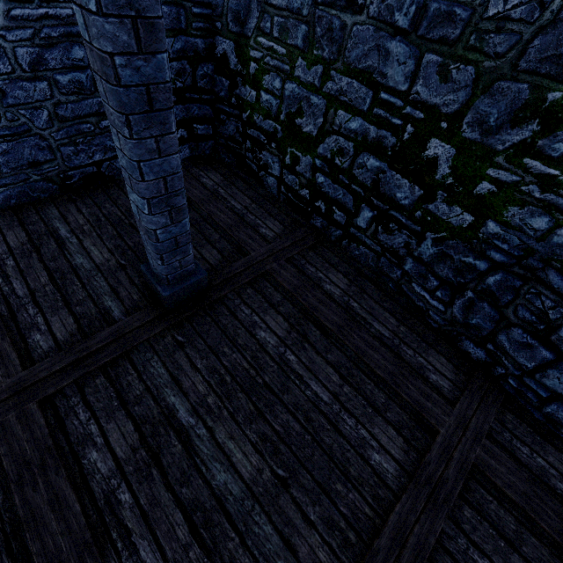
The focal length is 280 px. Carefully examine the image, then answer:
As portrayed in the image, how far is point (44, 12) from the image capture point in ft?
10.0

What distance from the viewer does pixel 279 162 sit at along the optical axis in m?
4.57

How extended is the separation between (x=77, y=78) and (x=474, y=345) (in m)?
5.90

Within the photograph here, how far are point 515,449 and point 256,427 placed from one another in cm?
262

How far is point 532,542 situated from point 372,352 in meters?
1.95

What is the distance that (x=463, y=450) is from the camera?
2.72 meters

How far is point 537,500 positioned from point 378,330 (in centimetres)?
201

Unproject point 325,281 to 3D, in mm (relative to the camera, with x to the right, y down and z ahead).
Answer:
(620, -6, 3926)

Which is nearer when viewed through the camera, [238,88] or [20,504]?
[20,504]

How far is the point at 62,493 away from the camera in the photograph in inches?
83.1

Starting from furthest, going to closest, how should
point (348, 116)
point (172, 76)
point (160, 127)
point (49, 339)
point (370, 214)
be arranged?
point (172, 76)
point (370, 214)
point (348, 116)
point (49, 339)
point (160, 127)

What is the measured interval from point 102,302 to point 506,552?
443 cm

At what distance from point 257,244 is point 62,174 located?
3.02 m

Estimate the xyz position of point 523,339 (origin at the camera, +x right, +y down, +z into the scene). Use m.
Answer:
(2.52, 0.61, 2.92)

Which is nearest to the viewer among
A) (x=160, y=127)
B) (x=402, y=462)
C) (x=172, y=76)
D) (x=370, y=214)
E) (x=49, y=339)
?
(x=160, y=127)

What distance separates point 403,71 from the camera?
276cm

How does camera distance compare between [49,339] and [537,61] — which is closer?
[537,61]

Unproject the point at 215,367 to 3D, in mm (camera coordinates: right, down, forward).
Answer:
(-681, 891, 2924)

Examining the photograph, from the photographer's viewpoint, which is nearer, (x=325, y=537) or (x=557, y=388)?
(x=325, y=537)

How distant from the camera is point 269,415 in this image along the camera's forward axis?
270cm

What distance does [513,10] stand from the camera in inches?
81.8

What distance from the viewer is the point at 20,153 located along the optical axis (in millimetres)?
3650

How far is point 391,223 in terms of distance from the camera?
142 inches
